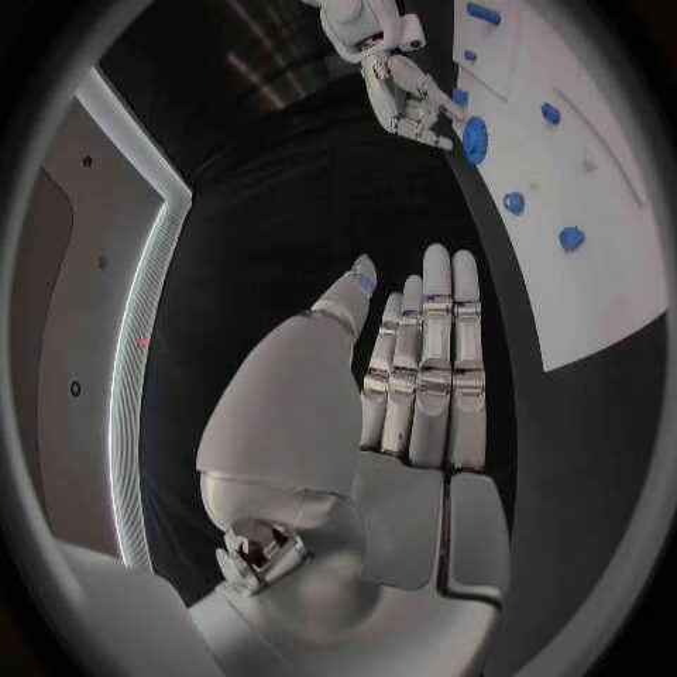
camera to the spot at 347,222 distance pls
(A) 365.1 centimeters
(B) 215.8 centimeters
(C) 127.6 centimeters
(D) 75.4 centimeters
D
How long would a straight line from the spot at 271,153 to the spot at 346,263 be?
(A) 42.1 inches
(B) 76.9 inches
A
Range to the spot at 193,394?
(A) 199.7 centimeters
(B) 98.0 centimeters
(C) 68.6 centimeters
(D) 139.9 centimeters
C
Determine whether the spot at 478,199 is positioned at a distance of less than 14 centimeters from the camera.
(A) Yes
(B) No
B
